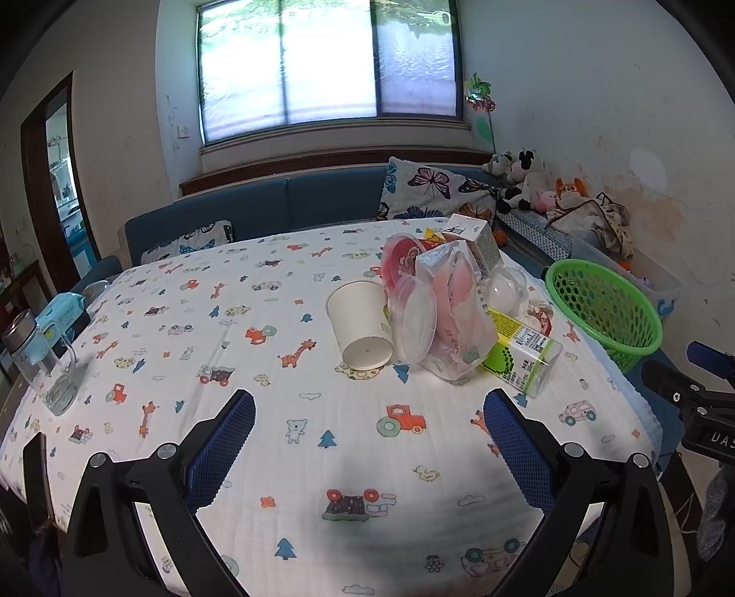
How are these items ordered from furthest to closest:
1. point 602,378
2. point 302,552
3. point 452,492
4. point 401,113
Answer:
point 401,113, point 602,378, point 452,492, point 302,552

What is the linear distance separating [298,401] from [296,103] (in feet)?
7.147

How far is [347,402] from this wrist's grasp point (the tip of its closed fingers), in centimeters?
14.9

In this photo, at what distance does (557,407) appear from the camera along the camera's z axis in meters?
0.235

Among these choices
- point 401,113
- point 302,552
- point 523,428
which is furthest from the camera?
point 401,113

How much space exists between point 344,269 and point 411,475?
36.4 cm

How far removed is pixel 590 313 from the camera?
1.643 ft

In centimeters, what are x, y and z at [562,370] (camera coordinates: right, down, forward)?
(23.1, 6.9, 27.3)

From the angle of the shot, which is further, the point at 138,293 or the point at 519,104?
the point at 519,104

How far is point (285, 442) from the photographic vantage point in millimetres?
231

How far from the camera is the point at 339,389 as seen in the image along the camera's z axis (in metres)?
0.282

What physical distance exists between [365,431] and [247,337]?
0.210 metres

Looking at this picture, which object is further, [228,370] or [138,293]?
[138,293]

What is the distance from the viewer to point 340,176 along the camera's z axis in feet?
4.207

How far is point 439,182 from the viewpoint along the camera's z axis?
1.238m

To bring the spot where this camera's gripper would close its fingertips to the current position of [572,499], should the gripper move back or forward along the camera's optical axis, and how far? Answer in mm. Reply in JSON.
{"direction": "back", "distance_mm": 88}

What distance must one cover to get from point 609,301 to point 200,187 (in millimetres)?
2002

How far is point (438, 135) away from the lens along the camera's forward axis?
71.13 inches

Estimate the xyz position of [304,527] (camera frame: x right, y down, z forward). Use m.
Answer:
(-0.048, 0.165, 0.167)

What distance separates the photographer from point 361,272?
0.480 metres

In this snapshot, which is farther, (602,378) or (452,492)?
(602,378)

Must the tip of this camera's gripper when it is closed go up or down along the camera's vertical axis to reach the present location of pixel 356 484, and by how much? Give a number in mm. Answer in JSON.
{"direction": "down", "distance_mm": 104}

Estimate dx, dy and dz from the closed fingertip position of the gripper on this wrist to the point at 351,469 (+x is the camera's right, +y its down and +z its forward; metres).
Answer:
(-0.013, 0.096, 0.080)

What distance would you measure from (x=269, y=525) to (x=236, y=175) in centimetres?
176.9

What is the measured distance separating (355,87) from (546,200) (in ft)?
5.190

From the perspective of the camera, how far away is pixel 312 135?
5.619 ft

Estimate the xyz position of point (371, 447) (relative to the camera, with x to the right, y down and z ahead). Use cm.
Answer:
(0.4, 11.7, 22.6)
